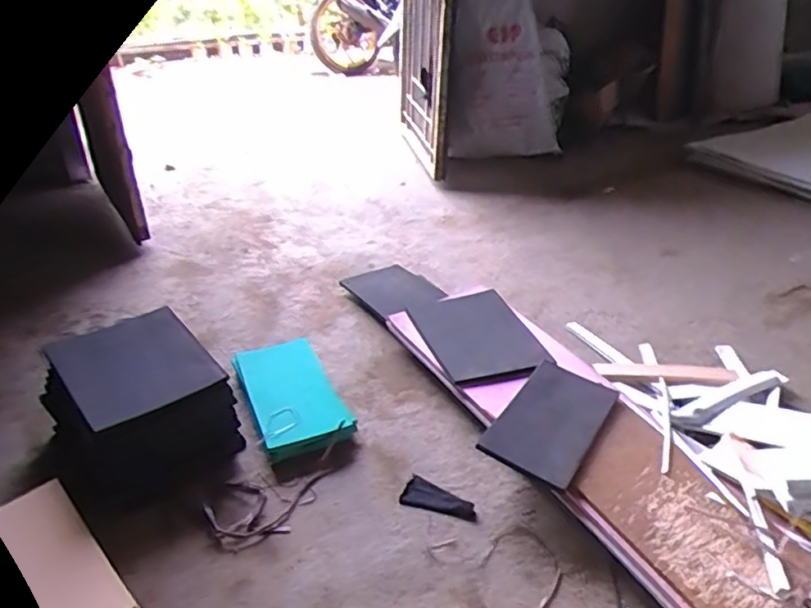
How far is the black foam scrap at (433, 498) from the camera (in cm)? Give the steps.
Edge pixels: (400, 495), (476, 514)
Physical size ≈ 13.0 cm
Size in pixels = √((476 - 400)² + (514 - 495)²) = 78 px
Focal length ≈ 600 px
Depth = focal length × physical size / size in pixels = 600 × 13.0 / 78 = 100.0 cm
